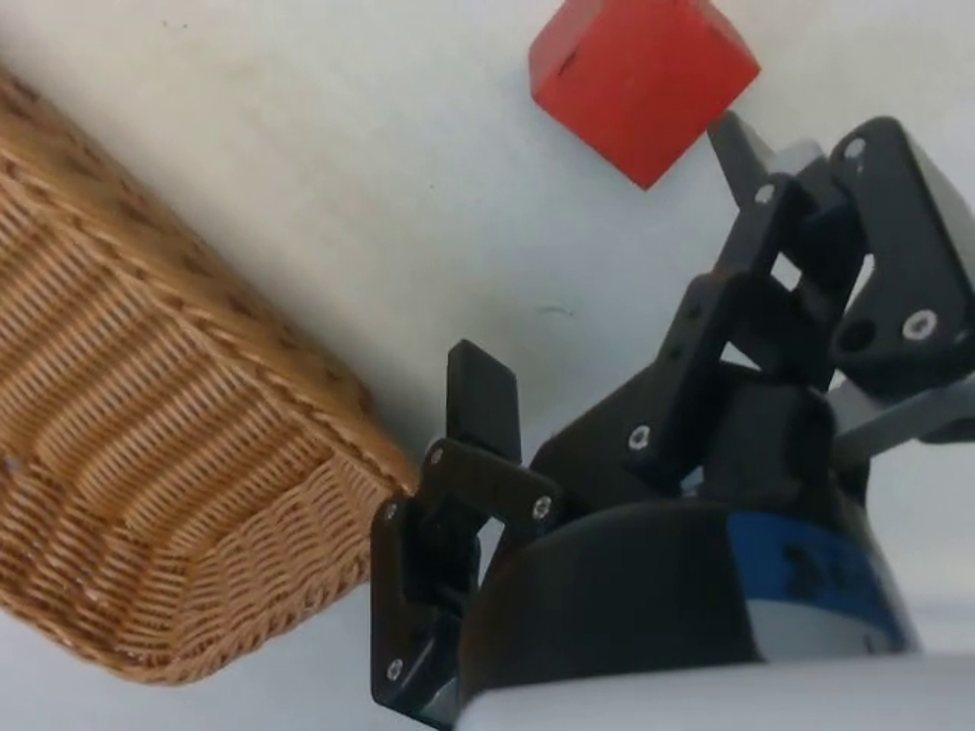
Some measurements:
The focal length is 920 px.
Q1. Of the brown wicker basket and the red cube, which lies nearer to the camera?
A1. The red cube.

